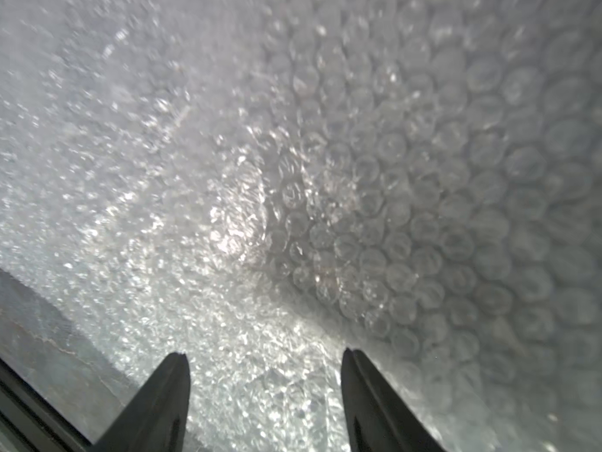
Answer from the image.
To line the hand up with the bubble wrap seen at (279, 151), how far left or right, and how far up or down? 0.5 cm to the right and 5.2 cm up should do it.
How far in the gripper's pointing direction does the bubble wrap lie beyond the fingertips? Roughly 5.1 cm ahead of the tips.
